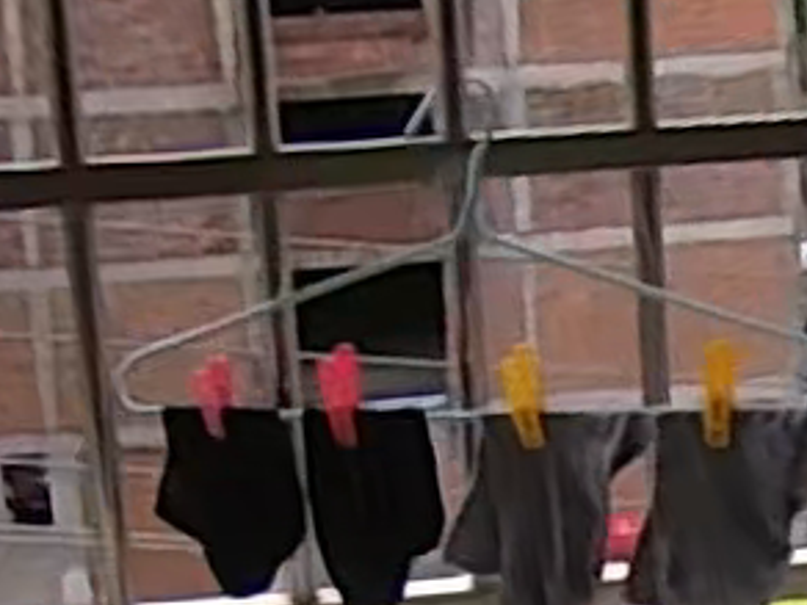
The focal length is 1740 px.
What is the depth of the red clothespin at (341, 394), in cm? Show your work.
Edges: (338, 344), (344, 446)
Physical size ≈ 5.9 cm
Size in pixels = √((344 − 338)² + (446 − 344)²) = 102 px
Distance from the camera = focal length × physical size / size in pixels = 1740 × 5.9 / 102 = 100.6 cm
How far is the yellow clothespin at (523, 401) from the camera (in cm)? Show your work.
Edges: (515, 344), (532, 448)
Physical size ≈ 5.8 cm
Size in pixels = √((532 − 515)² + (448 − 344)²) = 105 px
Distance from the camera = focal length × physical size / size in pixels = 1740 × 5.8 / 105 = 96.1 cm
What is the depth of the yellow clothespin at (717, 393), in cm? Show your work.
Edges: (721, 338), (715, 448)
Physical size ≈ 5.8 cm
Size in pixels = √((721 − 715)² + (448 − 338)²) = 110 px
Distance from the camera = focal length × physical size / size in pixels = 1740 × 5.8 / 110 = 91.7 cm
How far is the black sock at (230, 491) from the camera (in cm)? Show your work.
Edges: (231, 408), (231, 596)
Physical size ≈ 11.0 cm
Size in pixels = 596 − 408 = 188 px
Distance from the camera = focal length × physical size / size in pixels = 1740 × 11.0 / 188 = 101.8 cm
